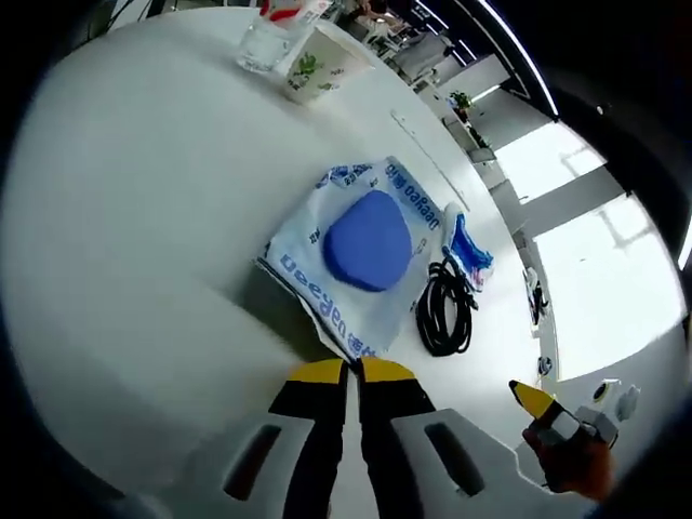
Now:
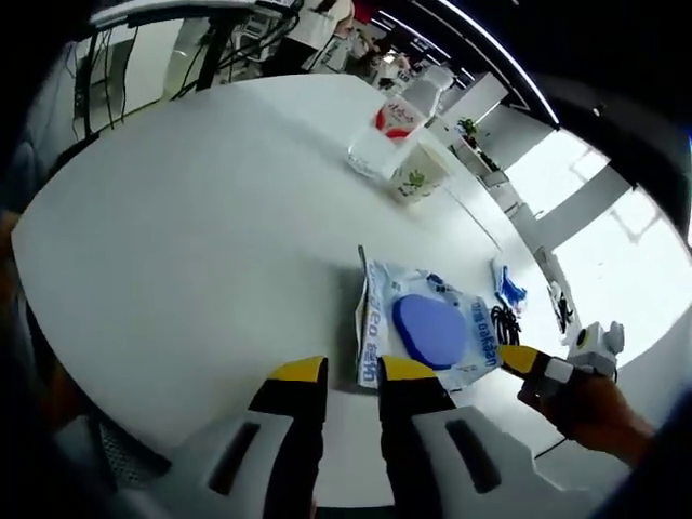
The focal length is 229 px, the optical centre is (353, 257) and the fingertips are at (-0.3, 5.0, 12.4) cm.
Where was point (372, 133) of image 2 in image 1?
[257, 20]
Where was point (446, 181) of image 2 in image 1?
[351, 64]
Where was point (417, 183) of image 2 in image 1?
[308, 69]
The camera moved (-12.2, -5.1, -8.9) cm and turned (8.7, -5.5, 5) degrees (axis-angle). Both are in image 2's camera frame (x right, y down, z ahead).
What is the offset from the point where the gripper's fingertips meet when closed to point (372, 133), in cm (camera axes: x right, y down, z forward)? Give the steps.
Same point in image 1: (257, 20)
Lens distortion: too large to triangulate
Depth by eye ≈ 24.5 cm
Right of the camera ≈ 2.3 cm
Down from the camera ≈ -14.9 cm
From the fingertips = (right, down, depth) - fingertips = (2.3, -14.9, 24.5) - (-0.3, 5.0, 12.4) = (2.6, -19.9, 12.1) cm
Is that point where the fingertips would close? no
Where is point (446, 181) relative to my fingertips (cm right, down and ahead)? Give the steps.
Same point in image 1: (351, 64)
Lens distortion: too large to triangulate
Depth by eye ≈ 27.0 cm
Right of the camera ≈ 12.1 cm
Down from the camera ≈ -10.0 cm
From the fingertips = (right, down, depth) - fingertips = (12.1, -10.0, 27.0) - (-0.3, 5.0, 12.4) = (12.4, -15.0, 14.6) cm
Is that point where the fingertips would close? no
